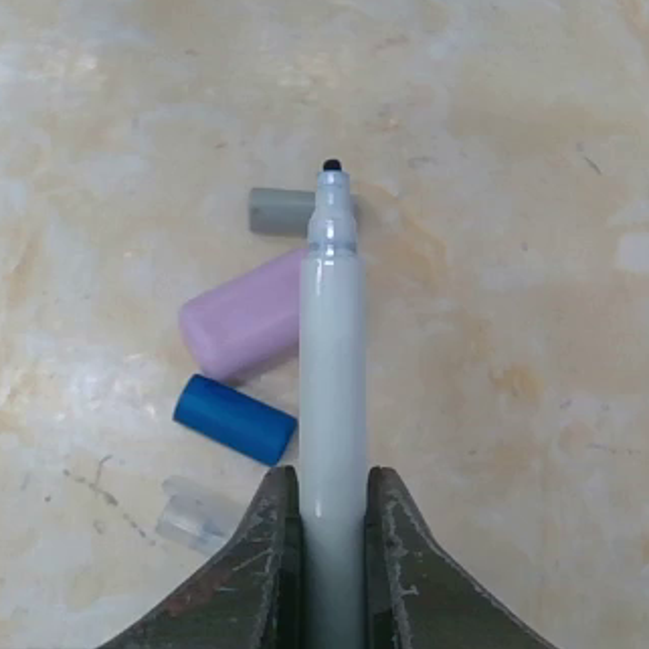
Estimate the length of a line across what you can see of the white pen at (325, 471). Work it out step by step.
Physical size ≈ 1.0 cm
Endpoints: (298, 471), (366, 471)
Size in pixels = 366 − 298 = 68 px
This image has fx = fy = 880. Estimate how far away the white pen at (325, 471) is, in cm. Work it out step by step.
Distance from the camera = focal length × physical size / size in pixels = 880 × 1.0 / 68 = 12.9 cm
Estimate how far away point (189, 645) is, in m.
0.077
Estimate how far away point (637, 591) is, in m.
0.247
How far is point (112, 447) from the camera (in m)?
0.241
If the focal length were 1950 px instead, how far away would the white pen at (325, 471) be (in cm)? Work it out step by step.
Distance from the camera = focal length × physical size / size in pixels = 1950 × 1.0 / 68 = 28.7 cm
